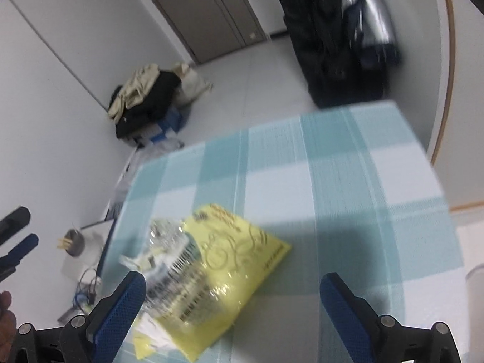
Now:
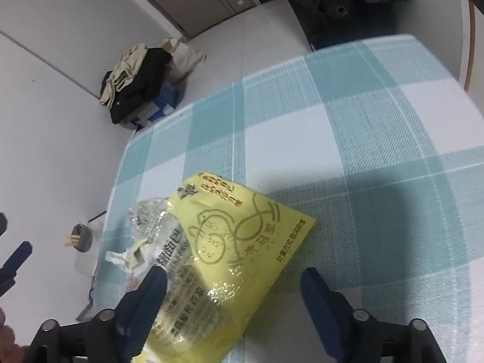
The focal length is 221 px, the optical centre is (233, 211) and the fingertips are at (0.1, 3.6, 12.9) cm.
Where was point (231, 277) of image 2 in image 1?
[230, 280]
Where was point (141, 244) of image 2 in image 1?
[156, 252]
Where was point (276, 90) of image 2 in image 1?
[274, 144]
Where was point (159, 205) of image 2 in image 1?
[173, 223]
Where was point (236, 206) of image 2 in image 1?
[237, 232]
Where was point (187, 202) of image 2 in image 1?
[201, 225]
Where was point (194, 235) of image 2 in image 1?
[205, 248]
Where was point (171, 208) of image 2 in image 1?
[186, 227]
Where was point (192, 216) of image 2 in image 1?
[204, 235]
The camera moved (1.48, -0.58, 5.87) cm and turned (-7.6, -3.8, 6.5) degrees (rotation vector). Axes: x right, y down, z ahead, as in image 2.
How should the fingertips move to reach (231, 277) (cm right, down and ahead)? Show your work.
In image 1: (230, 280)
Lens distortion: small
With the camera's turn undone = (230, 280) rotated by (7.6, 3.8, -6.5) degrees = (250, 248)
Parallax in y = 248 - 277 = -29 px
Pixels from centre = 248 - 211 = 37 px
Depth = (focal length × move down - pixels from centre × move ahead) / parallax = (221 × (-0.58) - 37 × 5.87) / (-29) = (-128.18 - 217.19) / (-29) = -345.37 / (-29) = 11.9 cm
Right of the camera = (x - centre x) × depth / focal length = (231 - 233) × 11.9 / 221 = -0.1 cm
Down from the camera = (y - centre y) × depth / focal length = (277 - 211) × 11.9 / 221 = 3.6 cm
From the fingertips = (right, down, depth) - fingertips = (-0.1, 3.6, 11.9) - (0.1, 3.6, 12.9) = (-0.2, 0.0, -1.0) cm
Between the fingers? yes
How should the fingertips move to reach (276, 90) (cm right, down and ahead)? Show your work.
In image 1: (274, 144)
Lens distortion: too large to triangulate
Depth ≈ 18.6 cm
Right of the camera ≈ 4.1 cm
Down from the camera ≈ -11.6 cm
From the fingertips = (right, down, depth) - fingertips = (4.1, -11.6, 18.6) - (0.1, 3.6, 12.9) = (4.0, -15.2, 5.7) cm
Between the fingers? no
